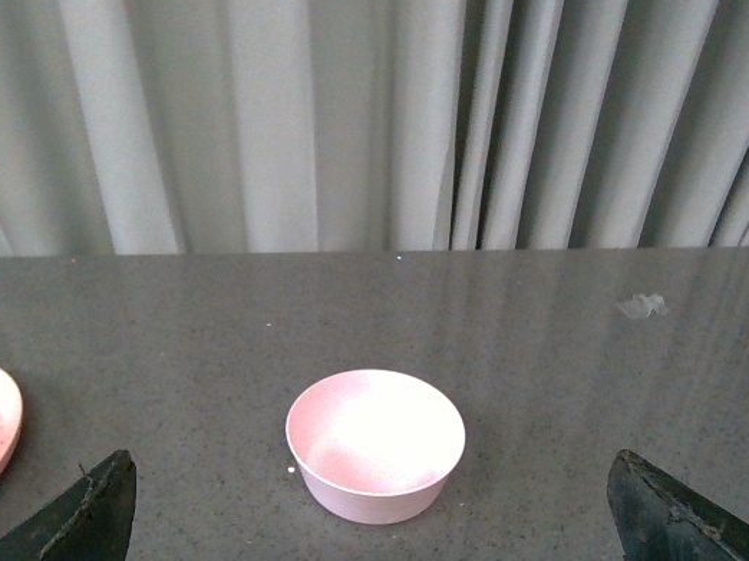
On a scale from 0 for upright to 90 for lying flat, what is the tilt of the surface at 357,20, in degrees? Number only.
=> 2
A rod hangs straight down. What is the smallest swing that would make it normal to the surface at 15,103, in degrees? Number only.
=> 87
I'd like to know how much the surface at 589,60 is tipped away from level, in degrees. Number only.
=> 85
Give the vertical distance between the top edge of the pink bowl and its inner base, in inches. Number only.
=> 1.8
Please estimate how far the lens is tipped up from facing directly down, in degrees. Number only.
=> 63
